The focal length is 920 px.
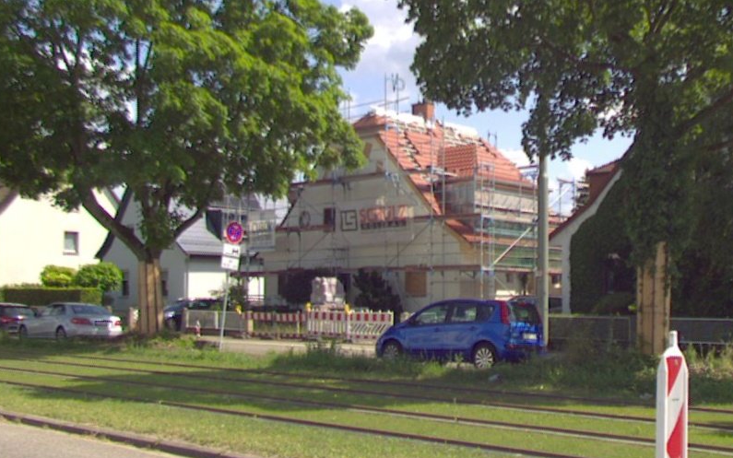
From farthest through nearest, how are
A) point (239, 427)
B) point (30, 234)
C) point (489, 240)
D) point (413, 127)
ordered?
1. point (30, 234)
2. point (413, 127)
3. point (489, 240)
4. point (239, 427)

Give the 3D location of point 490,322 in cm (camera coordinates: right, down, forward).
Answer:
(254, 185, 1865)

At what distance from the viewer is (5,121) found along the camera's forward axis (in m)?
26.9

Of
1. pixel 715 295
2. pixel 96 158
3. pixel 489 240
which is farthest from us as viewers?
pixel 489 240

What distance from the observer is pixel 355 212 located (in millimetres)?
40070

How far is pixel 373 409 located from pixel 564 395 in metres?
3.39

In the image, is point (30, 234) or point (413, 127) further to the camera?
point (30, 234)

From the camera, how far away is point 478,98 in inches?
763

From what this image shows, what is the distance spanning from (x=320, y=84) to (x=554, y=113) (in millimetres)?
9189

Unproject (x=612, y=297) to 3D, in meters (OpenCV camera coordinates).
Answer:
(8.73, 2.34, 31.87)

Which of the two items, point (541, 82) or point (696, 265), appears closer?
point (541, 82)

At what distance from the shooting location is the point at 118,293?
55.7 metres

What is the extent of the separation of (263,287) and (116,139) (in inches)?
1013

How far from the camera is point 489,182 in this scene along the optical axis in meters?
35.9

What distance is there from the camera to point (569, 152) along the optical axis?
63.2ft

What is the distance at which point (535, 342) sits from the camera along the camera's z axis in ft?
61.9

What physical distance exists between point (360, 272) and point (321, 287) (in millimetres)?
2666

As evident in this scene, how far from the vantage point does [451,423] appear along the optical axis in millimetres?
11136

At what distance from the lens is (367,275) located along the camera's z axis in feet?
128

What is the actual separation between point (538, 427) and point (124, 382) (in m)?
9.37

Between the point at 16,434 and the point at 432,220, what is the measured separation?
90.1 feet

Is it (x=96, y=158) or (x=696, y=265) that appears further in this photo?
(x=96, y=158)

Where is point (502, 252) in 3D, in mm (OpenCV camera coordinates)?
(5676, 937, 38089)
